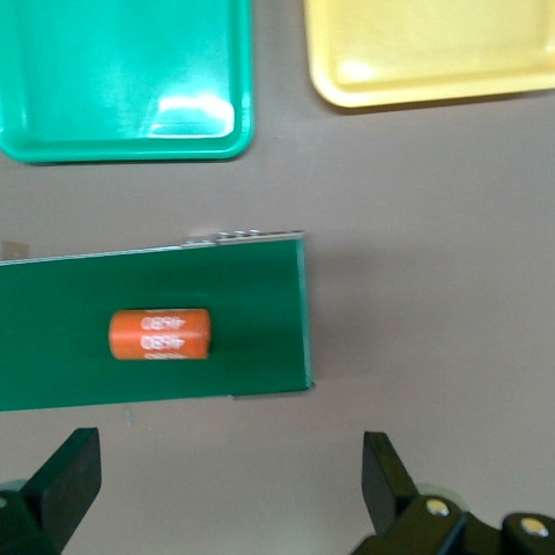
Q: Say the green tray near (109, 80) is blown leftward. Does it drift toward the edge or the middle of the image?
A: The edge.
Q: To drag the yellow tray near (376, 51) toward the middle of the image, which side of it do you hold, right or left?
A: Left.
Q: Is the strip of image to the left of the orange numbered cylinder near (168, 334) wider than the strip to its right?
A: No.
